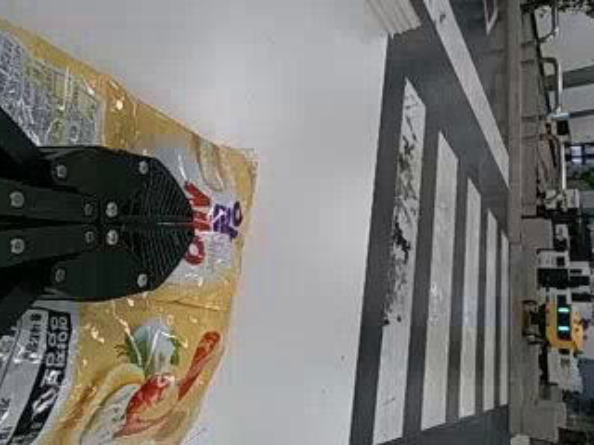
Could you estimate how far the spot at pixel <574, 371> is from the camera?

732.2 centimetres

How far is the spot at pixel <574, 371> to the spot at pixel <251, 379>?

919.6 centimetres

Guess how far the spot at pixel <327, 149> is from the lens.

42.2 centimetres

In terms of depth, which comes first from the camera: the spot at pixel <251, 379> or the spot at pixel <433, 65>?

The spot at pixel <251, 379>

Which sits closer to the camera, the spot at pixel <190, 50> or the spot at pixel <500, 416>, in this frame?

The spot at pixel <190, 50>

